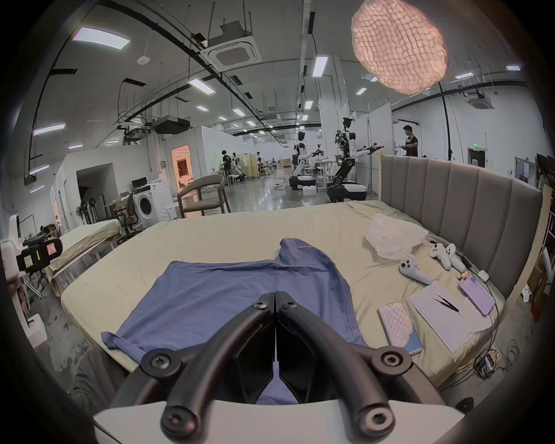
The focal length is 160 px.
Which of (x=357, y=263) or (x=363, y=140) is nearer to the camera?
(x=357, y=263)

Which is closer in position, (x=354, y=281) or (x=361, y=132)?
(x=354, y=281)

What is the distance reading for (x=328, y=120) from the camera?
5.193 metres

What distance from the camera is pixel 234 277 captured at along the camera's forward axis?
1.700 ft

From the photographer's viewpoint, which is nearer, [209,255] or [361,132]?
[209,255]

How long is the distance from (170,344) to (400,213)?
1195 mm

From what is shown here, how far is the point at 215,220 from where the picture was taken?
1.117m

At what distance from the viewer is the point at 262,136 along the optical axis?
7349mm

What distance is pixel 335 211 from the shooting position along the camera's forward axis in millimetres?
1008

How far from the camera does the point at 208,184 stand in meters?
2.140

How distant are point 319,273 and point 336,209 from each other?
655 mm

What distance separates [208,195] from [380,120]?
5.463 m

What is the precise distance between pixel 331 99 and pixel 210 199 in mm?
5908

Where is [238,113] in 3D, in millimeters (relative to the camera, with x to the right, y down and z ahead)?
(-1846, -5170, 6556)

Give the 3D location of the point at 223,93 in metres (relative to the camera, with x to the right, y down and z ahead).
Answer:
(-2.563, -6.043, 5.851)

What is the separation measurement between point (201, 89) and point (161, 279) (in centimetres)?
532.1

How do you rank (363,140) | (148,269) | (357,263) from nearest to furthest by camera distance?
(357,263) < (148,269) < (363,140)

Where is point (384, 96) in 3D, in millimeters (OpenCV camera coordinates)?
(5731, -6771, 5828)

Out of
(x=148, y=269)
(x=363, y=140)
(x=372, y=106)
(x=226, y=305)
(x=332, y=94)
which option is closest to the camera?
(x=226, y=305)

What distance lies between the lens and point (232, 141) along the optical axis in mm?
7434

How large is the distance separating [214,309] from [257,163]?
762.8 cm

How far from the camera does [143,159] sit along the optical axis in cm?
585.8

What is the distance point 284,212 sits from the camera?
1121mm
